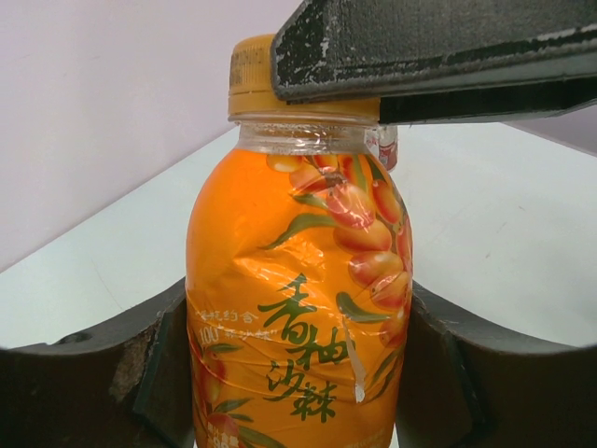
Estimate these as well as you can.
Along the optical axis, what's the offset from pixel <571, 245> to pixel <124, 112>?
by 13.1 centimetres
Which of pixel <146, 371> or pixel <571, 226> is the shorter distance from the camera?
Pixel <146, 371>, it seems.
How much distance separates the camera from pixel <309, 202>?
That's 8.8 centimetres.
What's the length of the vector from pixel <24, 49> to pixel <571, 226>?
About 77.3 centimetres, straight-line.
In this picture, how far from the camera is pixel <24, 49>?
I'd say 48.2 centimetres.
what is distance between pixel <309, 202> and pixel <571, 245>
Straight line: 52.3 centimetres.
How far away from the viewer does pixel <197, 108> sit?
Looks like 69.0 centimetres.
